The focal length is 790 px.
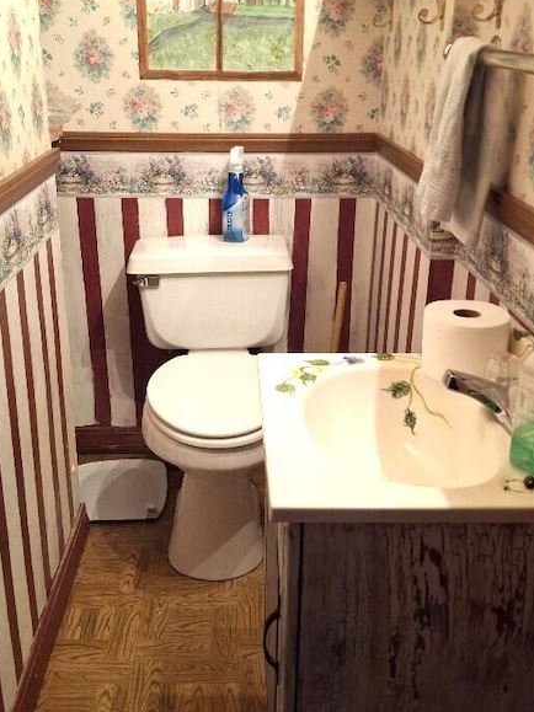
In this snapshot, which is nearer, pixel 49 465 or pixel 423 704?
pixel 423 704

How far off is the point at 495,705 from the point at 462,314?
1.85 feet

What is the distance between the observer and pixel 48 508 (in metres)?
1.94

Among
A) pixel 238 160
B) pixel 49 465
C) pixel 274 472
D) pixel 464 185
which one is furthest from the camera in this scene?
pixel 238 160

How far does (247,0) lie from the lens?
220cm

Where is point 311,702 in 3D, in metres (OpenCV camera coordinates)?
(0.06, 0.46, 1.07)

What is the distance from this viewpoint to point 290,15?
222 centimetres

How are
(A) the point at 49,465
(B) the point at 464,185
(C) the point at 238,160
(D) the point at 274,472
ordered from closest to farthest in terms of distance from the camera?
(D) the point at 274,472 < (B) the point at 464,185 < (A) the point at 49,465 < (C) the point at 238,160

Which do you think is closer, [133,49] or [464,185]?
[464,185]

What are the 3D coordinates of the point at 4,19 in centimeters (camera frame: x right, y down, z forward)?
(-53, -68, 156)

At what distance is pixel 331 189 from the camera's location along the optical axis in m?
2.43

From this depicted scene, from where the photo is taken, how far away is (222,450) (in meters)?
1.88

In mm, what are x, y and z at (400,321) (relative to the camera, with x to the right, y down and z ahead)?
(360, -94, 2143)

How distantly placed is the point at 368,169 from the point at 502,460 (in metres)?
1.50

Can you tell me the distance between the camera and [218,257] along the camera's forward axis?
2.24m

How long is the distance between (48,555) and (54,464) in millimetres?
222

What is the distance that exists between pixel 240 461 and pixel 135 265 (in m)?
0.68

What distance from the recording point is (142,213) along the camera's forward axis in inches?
94.9

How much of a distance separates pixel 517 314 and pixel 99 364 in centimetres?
159

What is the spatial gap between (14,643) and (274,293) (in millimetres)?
1151

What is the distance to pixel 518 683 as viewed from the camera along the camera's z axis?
107cm

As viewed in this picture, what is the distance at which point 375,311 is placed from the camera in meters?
2.44

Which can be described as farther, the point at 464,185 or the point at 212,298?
the point at 212,298
